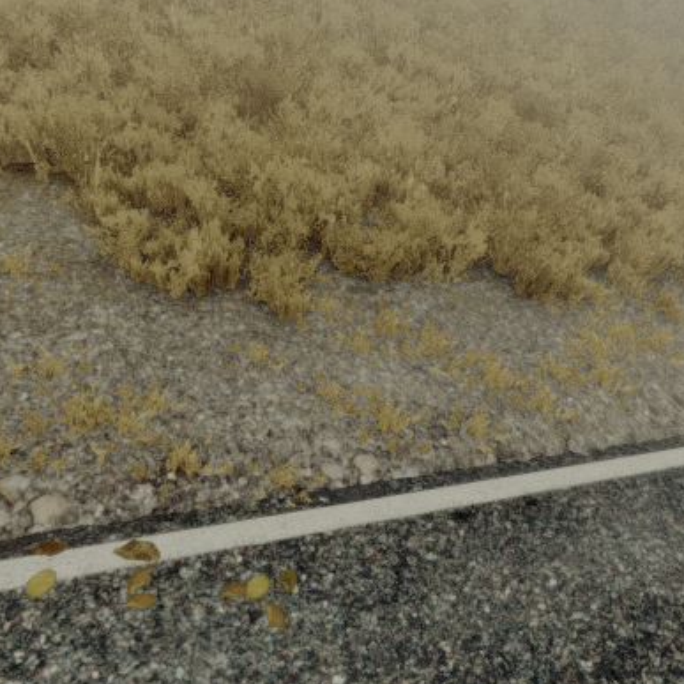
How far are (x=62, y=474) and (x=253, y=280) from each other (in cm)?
201

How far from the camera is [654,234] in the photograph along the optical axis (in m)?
6.98

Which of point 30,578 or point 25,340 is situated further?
point 25,340

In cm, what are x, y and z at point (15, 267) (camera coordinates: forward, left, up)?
(443, 248, 54)

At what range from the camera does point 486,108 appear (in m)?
8.49

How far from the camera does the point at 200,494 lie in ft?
11.3

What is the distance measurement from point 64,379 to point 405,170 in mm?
4546

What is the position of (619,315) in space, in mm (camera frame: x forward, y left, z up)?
(6107, -3004, 259)

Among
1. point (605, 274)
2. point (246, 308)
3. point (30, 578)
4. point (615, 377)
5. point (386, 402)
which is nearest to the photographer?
point (30, 578)

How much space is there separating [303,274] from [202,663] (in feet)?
10.9

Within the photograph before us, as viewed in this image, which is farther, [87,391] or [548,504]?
[548,504]

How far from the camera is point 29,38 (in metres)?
6.74

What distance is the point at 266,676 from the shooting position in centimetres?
266

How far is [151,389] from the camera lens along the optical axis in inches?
156

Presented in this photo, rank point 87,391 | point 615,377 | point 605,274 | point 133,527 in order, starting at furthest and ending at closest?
1. point 605,274
2. point 615,377
3. point 87,391
4. point 133,527

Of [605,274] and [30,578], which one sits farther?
[605,274]

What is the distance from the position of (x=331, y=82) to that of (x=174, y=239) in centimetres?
415

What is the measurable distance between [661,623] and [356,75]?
7860mm

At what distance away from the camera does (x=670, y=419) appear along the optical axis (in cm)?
506

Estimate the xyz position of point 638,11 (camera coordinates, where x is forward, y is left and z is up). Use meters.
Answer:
(16.39, -8.20, 8.99)

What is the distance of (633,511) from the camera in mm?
3999

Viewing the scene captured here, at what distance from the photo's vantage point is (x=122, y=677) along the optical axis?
2530mm

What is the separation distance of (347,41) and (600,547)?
26.3 feet
